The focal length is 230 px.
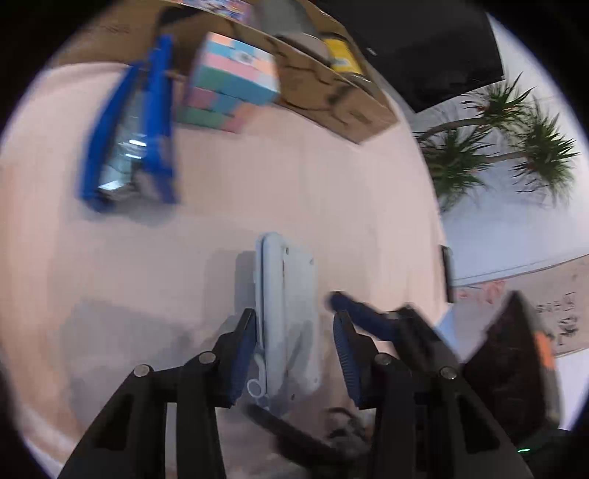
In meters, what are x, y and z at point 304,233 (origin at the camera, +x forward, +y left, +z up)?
(0.212, -0.010, 0.016)

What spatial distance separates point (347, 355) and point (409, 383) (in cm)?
3.3

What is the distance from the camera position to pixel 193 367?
2.66 inches

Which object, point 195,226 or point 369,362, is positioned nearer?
point 369,362

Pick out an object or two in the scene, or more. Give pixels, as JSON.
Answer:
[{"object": "pale case", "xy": [289, 313]}]

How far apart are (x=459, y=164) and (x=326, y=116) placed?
1.122m

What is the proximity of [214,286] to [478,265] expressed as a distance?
1.637 m

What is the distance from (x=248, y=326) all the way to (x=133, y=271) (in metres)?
0.077

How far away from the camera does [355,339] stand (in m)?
0.091

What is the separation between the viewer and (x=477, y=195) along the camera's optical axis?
1.083 meters

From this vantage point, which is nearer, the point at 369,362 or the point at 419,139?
the point at 369,362

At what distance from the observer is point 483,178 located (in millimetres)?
994

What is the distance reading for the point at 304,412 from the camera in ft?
0.533

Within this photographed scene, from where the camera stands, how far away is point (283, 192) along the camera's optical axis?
205 mm

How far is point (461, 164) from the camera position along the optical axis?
91.3cm

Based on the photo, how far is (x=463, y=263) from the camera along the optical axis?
1230 millimetres

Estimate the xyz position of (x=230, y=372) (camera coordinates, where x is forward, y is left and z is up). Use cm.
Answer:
(7.1, 2.3, -4.4)

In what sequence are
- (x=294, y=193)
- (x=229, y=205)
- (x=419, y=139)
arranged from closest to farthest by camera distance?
(x=229, y=205), (x=294, y=193), (x=419, y=139)
